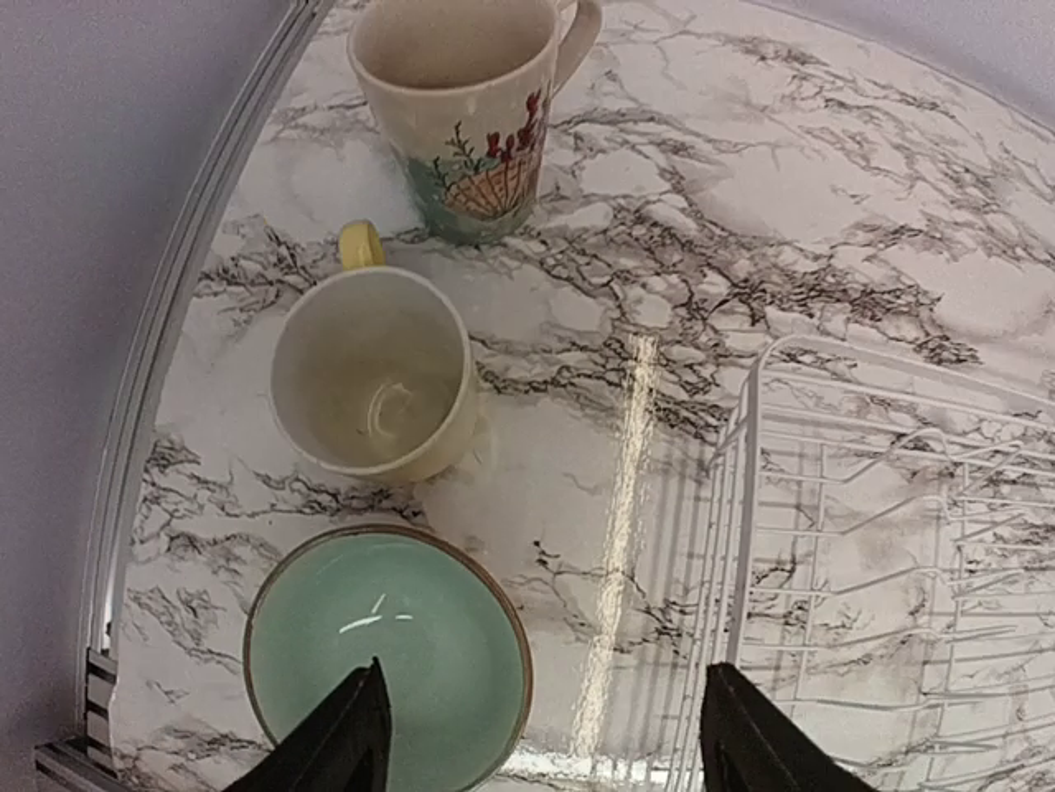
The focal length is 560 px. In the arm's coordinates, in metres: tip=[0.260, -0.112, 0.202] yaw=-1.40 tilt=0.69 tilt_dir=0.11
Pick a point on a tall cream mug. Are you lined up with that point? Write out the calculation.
Tall cream mug: at (459, 75)
Spot straight below the gripper: (528, 603)
Offset right in the picture ≈ -0.037 m
Offset up in the picture ≈ 0.262 m
Picture right, in the arm's axes = (cos(yaw), sin(yaw)) = (cos(-1.40), sin(-1.40)) = (0.170, -0.985)
Picture up, in the arm's axes = (-sin(yaw), cos(yaw)) = (0.985, 0.170)
Move = offset right × picture right + offset up × picture up = -0.037 × (0.170, -0.985) + 0.262 × (0.985, 0.170) = (0.252, 0.081) m
Goal = tip + move = (0.260, -0.112) + (0.252, 0.081) = (0.512, -0.031) m
Distance to move = √(0.252² + 0.081²) = 0.265 m
Lined up (within 0.02 m)? 0.265 ≥ 0.02, so no
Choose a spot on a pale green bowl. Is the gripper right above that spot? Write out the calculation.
Pale green bowl: at (401, 622)
Spot straight below the gripper: (528, 603)
Offset right in the picture ≈ -0.061 m
Offset up in the picture ≈ -0.009 m
Picture right, in the arm's axes = (cos(yaw), sin(yaw)) = (cos(-1.40), sin(-1.40)) = (0.170, -0.985)
Picture up, in the arm's axes = (-sin(yaw), cos(yaw)) = (0.985, 0.170)
Move = offset right × picture right + offset up × picture up = -0.061 × (0.170, -0.985) + (-0.009) × (0.985, 0.170) = (-0.019, 0.059) m
Goal = tip + move = (0.260, -0.112) + (-0.019, 0.059) = (0.241, -0.053) m
Distance to move = √((-0.019)² + 0.059²) = 0.062 m
Lined up (within 0.02 m)? 0.062 ≥ 0.02, so no
